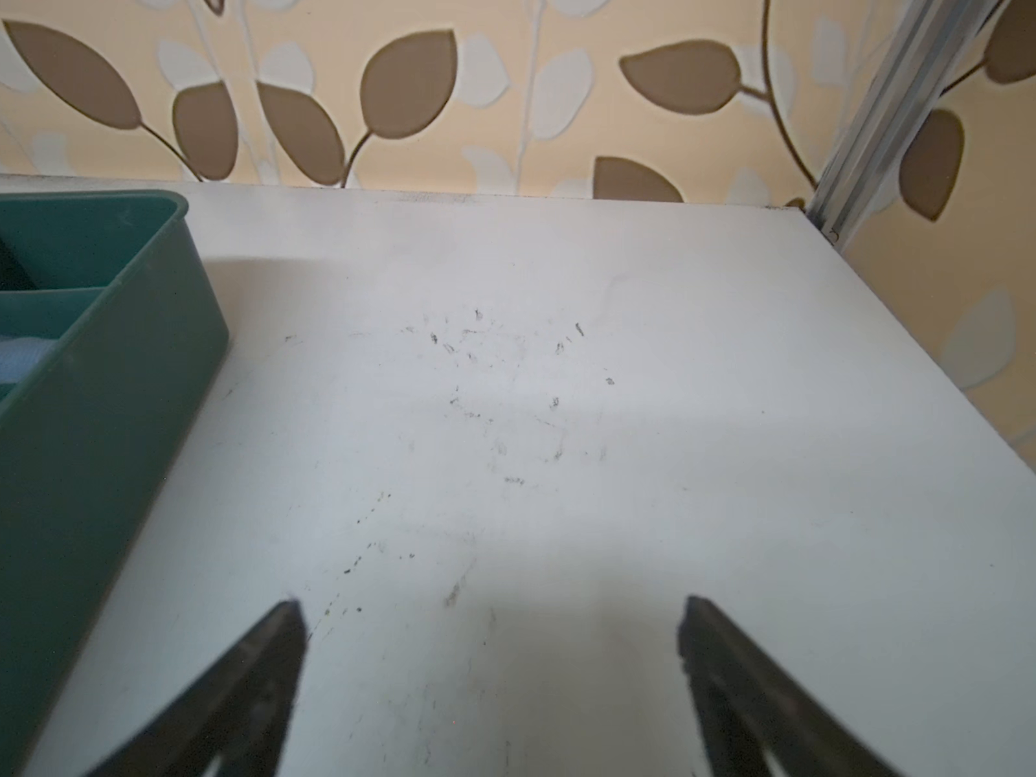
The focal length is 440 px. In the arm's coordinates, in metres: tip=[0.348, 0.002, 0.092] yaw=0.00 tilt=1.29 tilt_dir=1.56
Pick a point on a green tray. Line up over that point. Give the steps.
Green tray: pixel (57, 504)
Going straight down, the gripper lands at: (481, 720)
Error right in the image ≈ -0.150 m
Error up in the image ≈ 0.050 m
Image right, in the arm's axes = (cos(yaw), sin(yaw)) = (cos(0.00), sin(0.00)) = (1.000, 0.000)
Image up, in the arm's axes = (-sin(yaw), cos(yaw)) = (0.000, 1.000)
Move = error right × image right + error up × image up = -0.150 × (1.000, 0.000) + 0.050 × (0.000, 1.000) = (-0.150, 0.050) m
Goal = tip + move = (0.348, 0.002) + (-0.150, 0.050) = (0.198, 0.052) m
Length of the move = √((-0.150)² + 0.050²) = 0.158 m
Already lined up (within 0.02 m)? 0.158 ≥ 0.02, so no
